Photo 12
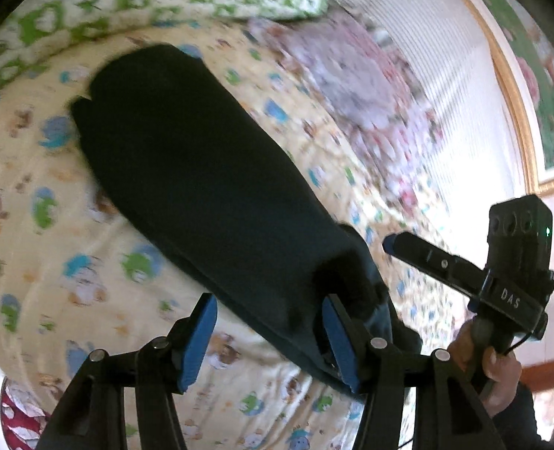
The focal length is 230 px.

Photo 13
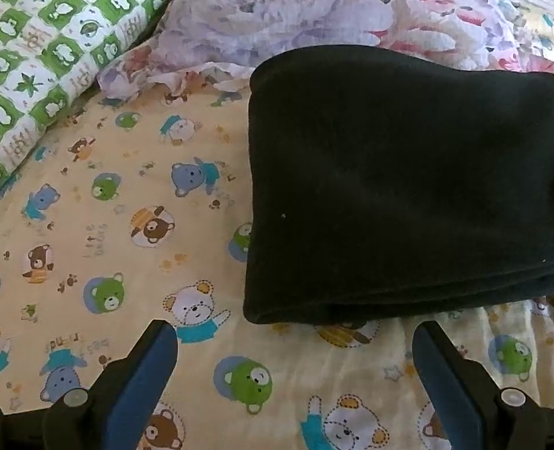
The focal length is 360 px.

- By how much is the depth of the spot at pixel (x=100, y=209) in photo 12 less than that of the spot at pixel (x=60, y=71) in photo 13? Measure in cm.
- 15.3 cm
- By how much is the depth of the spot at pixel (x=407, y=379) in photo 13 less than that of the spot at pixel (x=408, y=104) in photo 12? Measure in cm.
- 22.0 cm
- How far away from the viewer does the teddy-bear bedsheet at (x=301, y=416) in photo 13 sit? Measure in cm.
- 13.3 cm
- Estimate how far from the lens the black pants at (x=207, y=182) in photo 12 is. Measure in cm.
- 15.2 cm
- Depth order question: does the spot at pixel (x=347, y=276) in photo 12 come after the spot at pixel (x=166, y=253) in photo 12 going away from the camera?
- Yes
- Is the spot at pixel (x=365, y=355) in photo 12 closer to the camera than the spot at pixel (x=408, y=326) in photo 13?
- Yes
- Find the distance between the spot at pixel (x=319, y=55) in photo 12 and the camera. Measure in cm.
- 29.4 cm
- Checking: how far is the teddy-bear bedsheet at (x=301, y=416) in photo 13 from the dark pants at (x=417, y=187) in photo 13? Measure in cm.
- 10.8 cm
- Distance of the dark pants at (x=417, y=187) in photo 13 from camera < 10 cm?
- No
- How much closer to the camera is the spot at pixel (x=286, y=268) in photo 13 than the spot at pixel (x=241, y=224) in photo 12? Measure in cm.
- 2.9 cm
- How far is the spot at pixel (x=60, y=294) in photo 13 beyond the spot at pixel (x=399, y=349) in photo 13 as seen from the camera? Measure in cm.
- 3.0 cm
